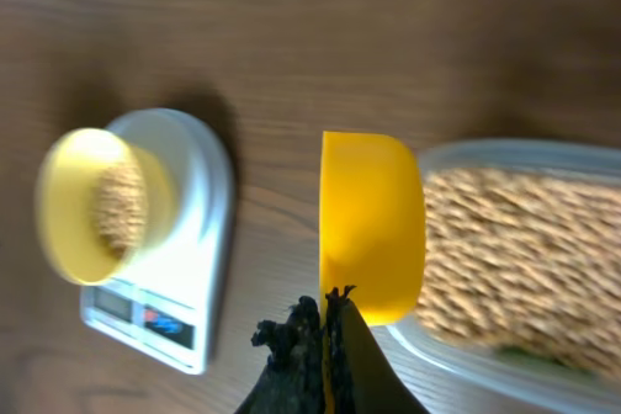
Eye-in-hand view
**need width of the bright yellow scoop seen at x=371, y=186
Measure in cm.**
3.0 centimetres

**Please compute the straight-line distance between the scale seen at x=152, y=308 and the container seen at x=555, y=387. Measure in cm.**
30.9 centimetres

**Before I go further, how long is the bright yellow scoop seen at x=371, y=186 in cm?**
5.6 centimetres

